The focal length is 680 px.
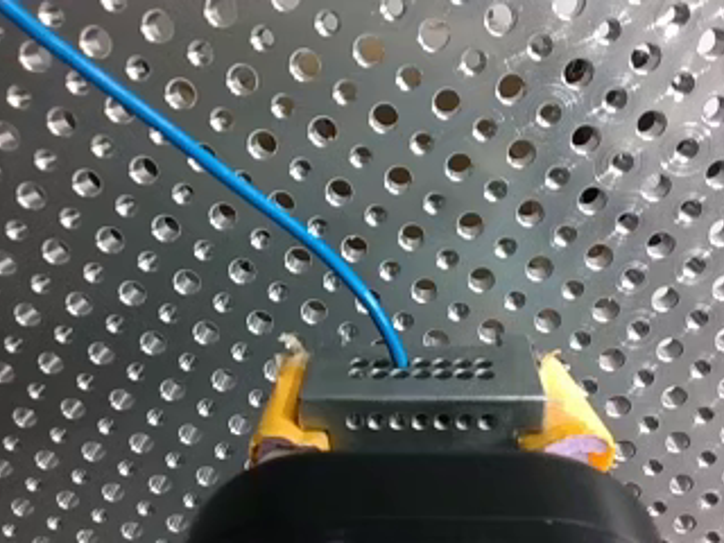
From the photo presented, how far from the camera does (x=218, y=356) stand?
252 millimetres

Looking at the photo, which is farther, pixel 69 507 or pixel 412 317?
pixel 69 507

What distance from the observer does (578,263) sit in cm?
22.6

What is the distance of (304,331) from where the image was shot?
245mm

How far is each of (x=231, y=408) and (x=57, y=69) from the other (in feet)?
0.422

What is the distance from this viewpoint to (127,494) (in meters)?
0.280

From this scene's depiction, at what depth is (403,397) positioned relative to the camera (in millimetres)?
115

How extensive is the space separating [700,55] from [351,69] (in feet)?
0.343

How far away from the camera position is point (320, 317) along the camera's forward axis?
0.808 feet

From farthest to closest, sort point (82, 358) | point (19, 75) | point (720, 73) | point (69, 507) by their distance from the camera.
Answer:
point (69, 507) > point (82, 358) > point (19, 75) > point (720, 73)

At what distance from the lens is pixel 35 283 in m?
0.249

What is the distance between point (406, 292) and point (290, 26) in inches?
3.65

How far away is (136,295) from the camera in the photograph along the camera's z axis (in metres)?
0.250

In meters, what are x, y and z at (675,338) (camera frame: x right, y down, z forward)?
(0.110, 0.023, 0.233)

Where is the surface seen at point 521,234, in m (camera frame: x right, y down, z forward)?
(0.053, -0.013, 0.225)

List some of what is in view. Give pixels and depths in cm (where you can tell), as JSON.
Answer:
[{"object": "grey connector", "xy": [426, 392]}, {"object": "blue cable", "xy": [222, 170]}, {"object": "perforated desk", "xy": [661, 227], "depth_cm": 21.9}]

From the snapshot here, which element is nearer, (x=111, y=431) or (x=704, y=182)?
(x=704, y=182)
